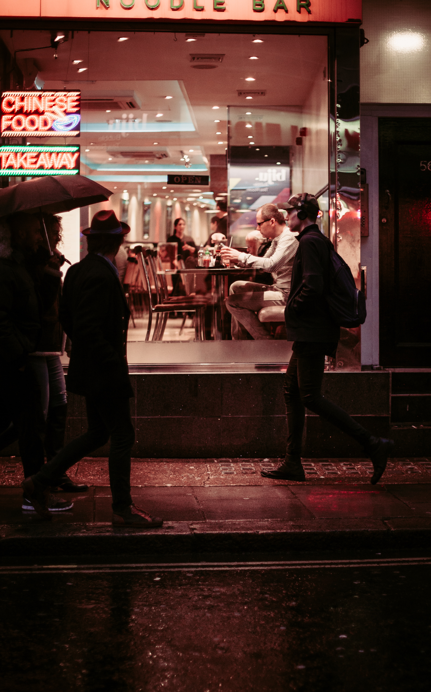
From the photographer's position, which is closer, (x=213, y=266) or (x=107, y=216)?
(x=107, y=216)

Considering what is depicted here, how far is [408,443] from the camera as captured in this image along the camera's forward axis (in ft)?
23.0

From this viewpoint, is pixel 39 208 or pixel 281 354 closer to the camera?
pixel 39 208

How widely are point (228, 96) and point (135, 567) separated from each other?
6.05 meters

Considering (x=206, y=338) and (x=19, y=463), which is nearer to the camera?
(x=19, y=463)

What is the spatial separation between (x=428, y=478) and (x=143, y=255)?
432 cm

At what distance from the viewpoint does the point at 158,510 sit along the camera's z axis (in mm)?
5219

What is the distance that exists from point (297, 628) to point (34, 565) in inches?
69.5

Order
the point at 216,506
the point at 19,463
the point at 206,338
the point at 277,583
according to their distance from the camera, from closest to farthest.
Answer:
the point at 277,583 < the point at 216,506 < the point at 19,463 < the point at 206,338

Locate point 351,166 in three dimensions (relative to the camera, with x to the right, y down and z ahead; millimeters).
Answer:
(1301, -1719, 7051)

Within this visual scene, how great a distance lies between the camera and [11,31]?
7.12 meters

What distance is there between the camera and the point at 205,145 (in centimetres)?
930

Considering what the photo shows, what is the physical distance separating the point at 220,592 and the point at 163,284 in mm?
5187

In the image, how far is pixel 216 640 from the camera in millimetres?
3340

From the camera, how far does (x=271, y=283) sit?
7.84 metres

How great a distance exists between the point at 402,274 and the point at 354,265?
0.96m

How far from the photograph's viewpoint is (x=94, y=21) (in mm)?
7055

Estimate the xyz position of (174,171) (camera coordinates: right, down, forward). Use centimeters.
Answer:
(-52, -226, 952)

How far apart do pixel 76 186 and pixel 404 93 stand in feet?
12.8

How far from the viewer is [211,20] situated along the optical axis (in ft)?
23.0

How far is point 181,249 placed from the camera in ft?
30.7

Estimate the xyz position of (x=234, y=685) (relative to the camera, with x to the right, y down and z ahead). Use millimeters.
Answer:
(75, 1350, 2922)

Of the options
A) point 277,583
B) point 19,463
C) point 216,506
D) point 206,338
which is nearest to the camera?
point 277,583
